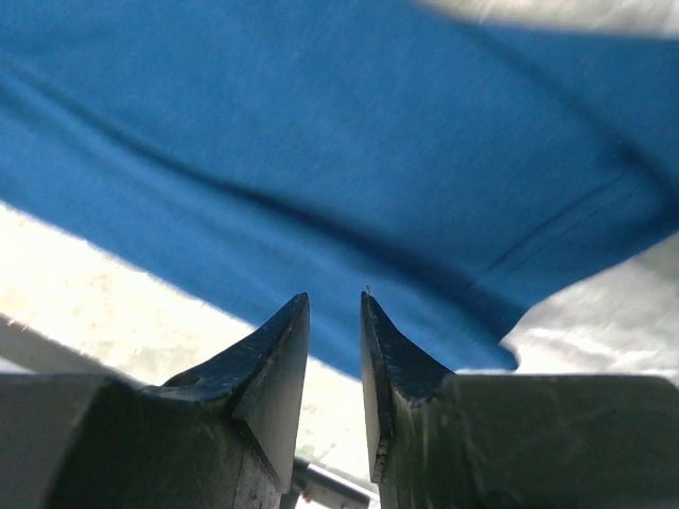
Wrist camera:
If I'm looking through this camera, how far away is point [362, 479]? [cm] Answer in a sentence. Along the camera's viewing axis, point [362, 479] is 41.2 centimeters out.
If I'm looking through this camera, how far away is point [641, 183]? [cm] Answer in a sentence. Along the camera's viewing axis, point [641, 183] is 12.0 centimeters out.
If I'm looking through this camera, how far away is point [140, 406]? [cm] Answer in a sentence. Along the camera's viewing axis, point [140, 406] is 4.0 centimeters out.
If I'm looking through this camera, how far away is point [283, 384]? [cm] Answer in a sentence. Along the camera's viewing axis, point [283, 384] is 10.1 centimeters out.
